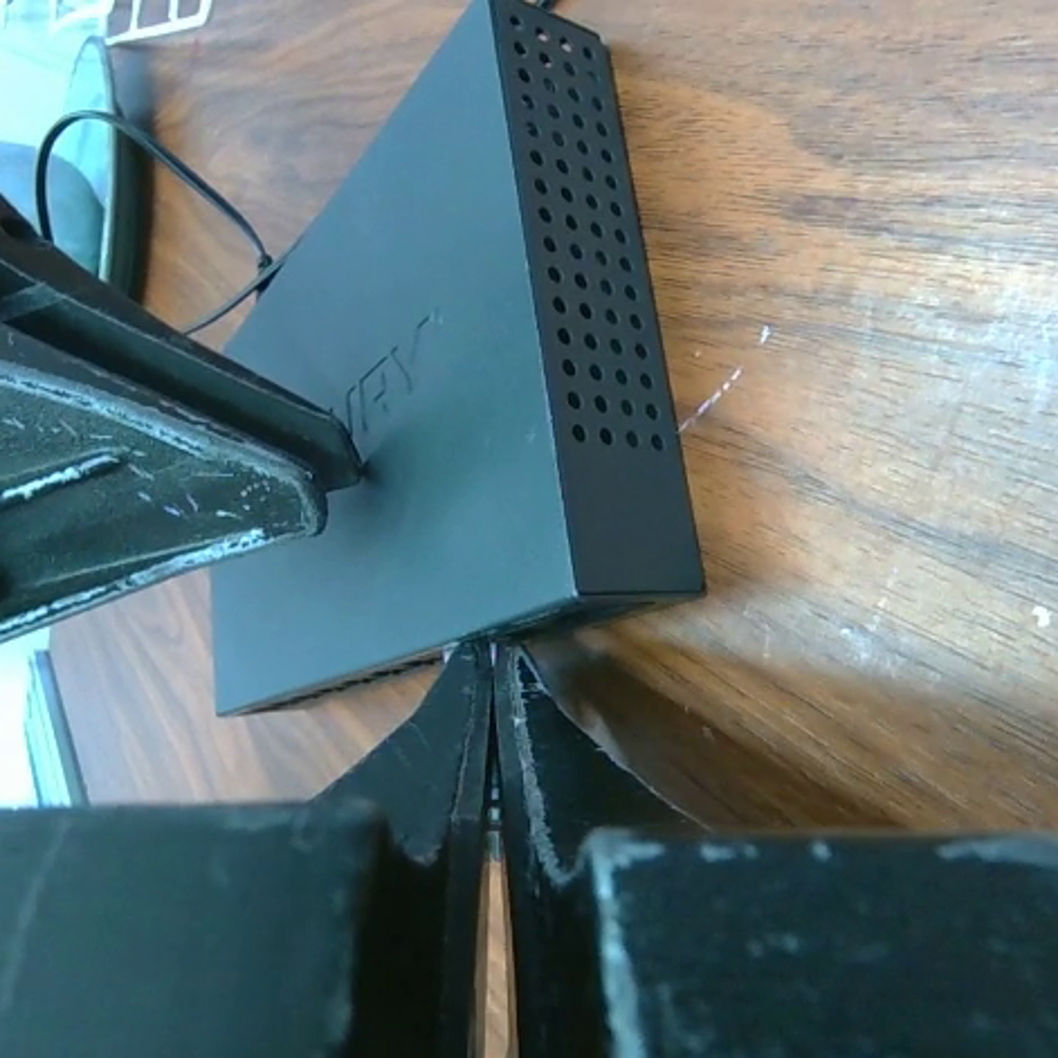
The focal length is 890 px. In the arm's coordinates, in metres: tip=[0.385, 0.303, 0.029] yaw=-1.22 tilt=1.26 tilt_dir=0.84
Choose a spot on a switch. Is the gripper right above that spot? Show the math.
Switch: pixel (463, 427)
Spot straight below the gripper: (563, 659)
Offset right in the picture ≈ 0.011 m (as if seen from straight overhead; perspective puts the point's pixel left of the landing spot)
Offset up in the picture ≈ 0.035 m
Picture right, in the arm's axes = (cos(yaw), sin(yaw)) = (cos(-1.22), sin(-1.22)) = (0.344, -0.939)
Picture up, in the arm's axes = (-sin(yaw), cos(yaw)) = (0.939, 0.344)
Move = offset right × picture right + offset up × picture up = 0.011 × (0.344, -0.939) + 0.035 × (0.939, 0.344) = (0.037, 0.002) m
Goal = tip + move = (0.385, 0.303) + (0.037, 0.002) = (0.422, 0.305) m
Distance to move = √(0.037² + 0.002²) = 0.037 m
Lined up (within 0.02 m)? 0.037 ≥ 0.02, so no
